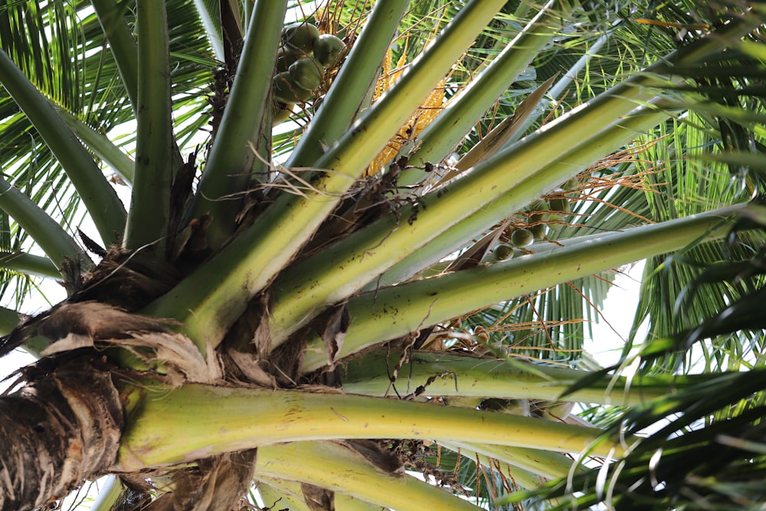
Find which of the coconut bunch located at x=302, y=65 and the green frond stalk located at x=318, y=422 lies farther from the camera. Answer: The coconut bunch, it's more distant.
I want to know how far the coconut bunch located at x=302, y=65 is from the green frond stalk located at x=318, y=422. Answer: Straight line: 130.9cm.
